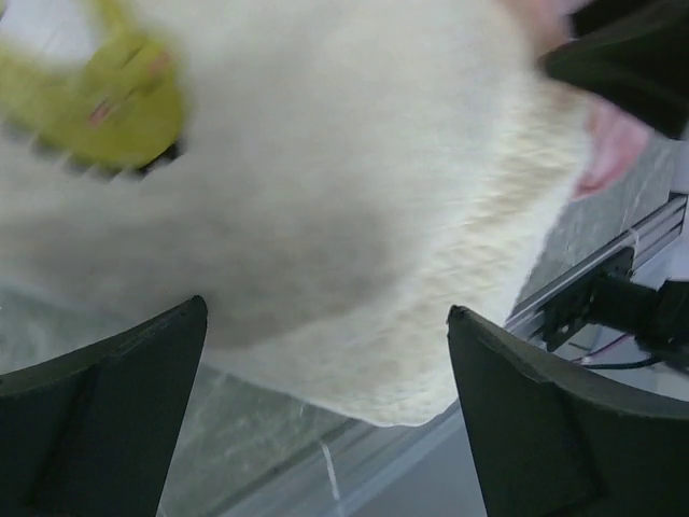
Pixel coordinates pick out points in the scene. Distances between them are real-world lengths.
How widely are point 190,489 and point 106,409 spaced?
22.2 cm

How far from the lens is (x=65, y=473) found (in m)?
0.075

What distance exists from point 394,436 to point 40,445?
0.350m

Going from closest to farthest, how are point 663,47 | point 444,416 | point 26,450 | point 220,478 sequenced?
point 26,450 < point 663,47 < point 220,478 < point 444,416

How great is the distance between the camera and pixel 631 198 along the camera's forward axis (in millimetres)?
545

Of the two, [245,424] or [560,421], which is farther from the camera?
[245,424]

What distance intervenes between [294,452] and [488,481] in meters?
0.237

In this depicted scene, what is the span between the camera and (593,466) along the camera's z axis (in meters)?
0.062

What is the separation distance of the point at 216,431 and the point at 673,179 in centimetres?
73.0

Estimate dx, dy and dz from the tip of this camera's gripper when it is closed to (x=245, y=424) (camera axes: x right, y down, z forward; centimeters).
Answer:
(-5.9, 9.2, 13.3)

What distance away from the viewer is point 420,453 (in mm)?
413

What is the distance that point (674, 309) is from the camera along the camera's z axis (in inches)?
17.29

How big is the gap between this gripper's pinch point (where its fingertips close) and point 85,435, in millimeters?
83

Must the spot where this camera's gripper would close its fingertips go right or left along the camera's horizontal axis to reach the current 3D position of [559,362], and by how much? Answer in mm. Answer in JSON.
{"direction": "right", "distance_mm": 52}

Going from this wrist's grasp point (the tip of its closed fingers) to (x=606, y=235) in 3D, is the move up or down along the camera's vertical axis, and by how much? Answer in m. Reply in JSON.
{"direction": "up", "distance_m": 0.051}

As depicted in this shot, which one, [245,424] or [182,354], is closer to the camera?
[182,354]

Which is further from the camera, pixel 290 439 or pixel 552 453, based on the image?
pixel 290 439

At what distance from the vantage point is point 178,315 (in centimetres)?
12.6

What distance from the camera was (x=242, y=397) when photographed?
0.901 feet

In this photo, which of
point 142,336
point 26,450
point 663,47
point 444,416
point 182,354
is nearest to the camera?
point 26,450

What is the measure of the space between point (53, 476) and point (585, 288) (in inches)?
22.07

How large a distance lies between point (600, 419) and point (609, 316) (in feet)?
1.721

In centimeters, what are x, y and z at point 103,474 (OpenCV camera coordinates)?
(-5.0, 4.5, 8.7)

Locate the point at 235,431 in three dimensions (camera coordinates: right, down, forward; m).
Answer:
(-0.071, 0.113, 0.278)

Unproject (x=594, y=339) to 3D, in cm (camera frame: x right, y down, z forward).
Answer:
(35.2, 11.0, 58.3)

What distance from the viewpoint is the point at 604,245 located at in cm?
53.4

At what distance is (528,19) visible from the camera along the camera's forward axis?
22.4 cm
